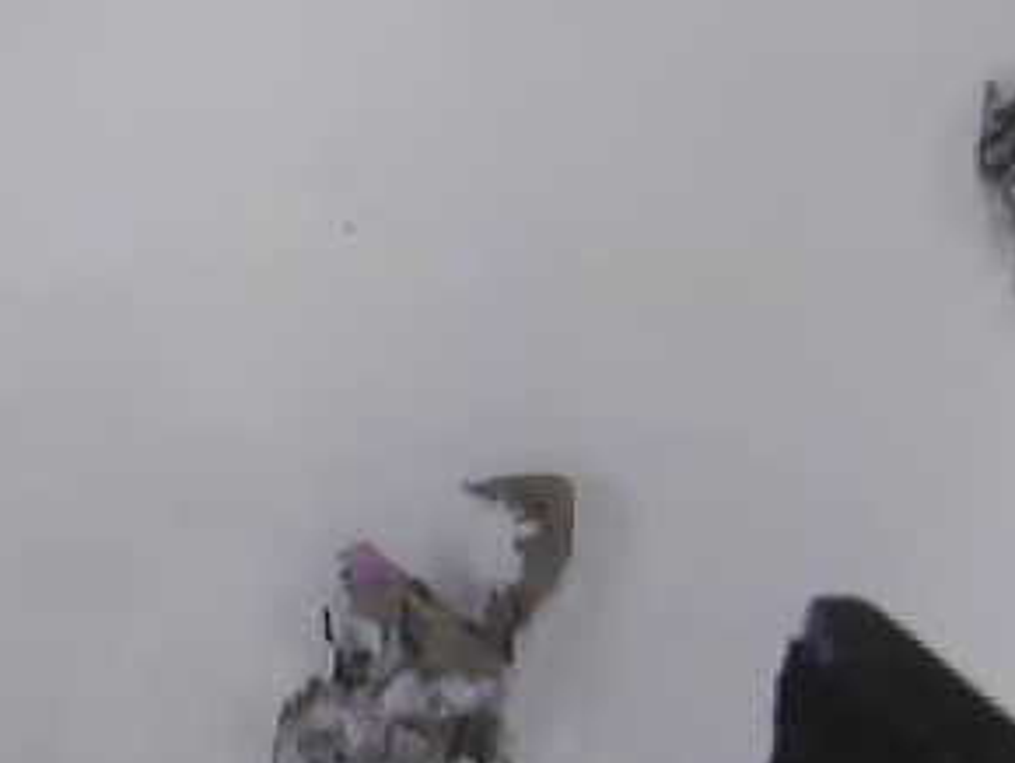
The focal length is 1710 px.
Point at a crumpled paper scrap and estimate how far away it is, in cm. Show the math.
Position in the image: (425, 680)
Edge pixels: (322, 624), (507, 678)
Size in pixels = √((507 − 322)² + (678 − 624)²) = 193 px
Real size ≈ 3.4 cm
Depth = focal length × real size ÷ size in pixels = 1710 × 3.4 ÷ 193 = 30.1 cm
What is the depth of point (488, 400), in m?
0.319
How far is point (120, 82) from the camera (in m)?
0.331
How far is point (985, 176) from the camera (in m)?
0.306
